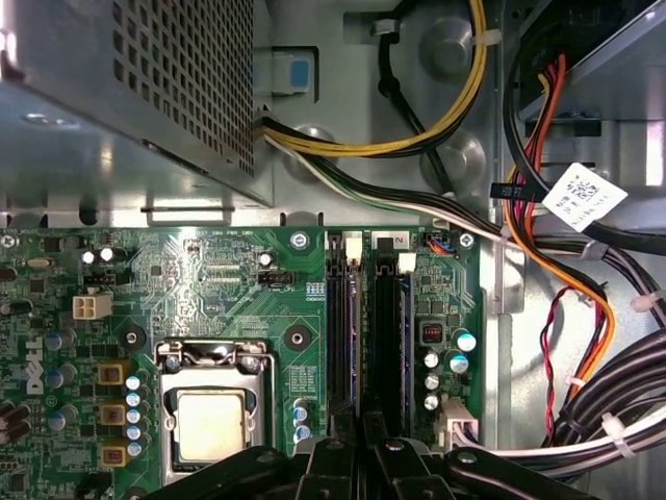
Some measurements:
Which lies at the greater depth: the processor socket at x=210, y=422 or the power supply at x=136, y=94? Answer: the processor socket
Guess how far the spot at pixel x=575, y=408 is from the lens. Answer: approx. 5.0 inches
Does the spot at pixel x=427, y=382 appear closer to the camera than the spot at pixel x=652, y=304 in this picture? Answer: no
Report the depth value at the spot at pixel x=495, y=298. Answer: approx. 7.3 inches
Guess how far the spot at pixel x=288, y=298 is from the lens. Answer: approx. 7.2 inches
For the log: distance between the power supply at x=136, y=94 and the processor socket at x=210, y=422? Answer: approx. 5.9 inches
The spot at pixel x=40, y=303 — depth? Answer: approx. 7.3 inches
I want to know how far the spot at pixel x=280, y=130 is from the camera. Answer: approx. 6.6 inches
